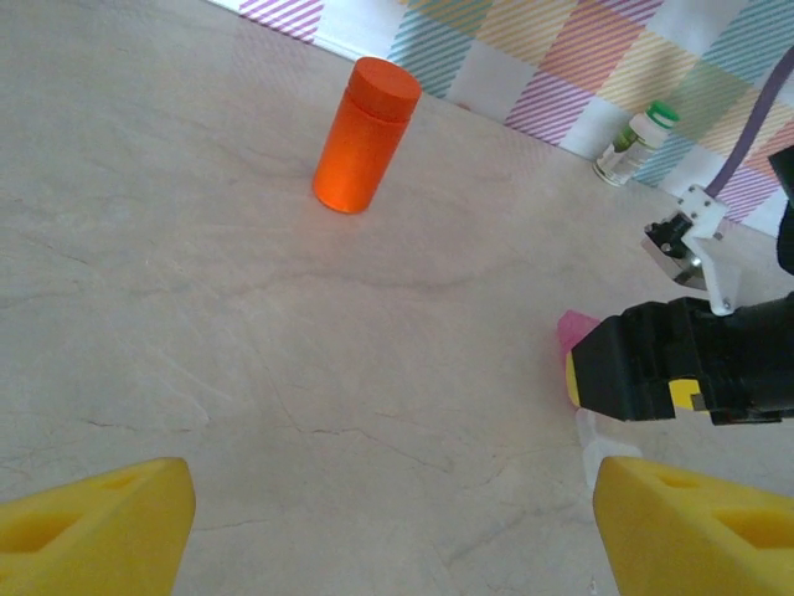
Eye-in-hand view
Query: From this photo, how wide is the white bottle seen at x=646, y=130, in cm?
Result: ~5 cm
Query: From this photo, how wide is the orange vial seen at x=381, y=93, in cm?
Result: ~5 cm
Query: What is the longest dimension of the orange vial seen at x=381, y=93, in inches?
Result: ~5 in
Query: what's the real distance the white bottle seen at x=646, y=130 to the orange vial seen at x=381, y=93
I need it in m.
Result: ~0.44 m
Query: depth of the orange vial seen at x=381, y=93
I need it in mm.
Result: ~326 mm
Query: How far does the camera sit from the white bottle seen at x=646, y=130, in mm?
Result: ~604 mm
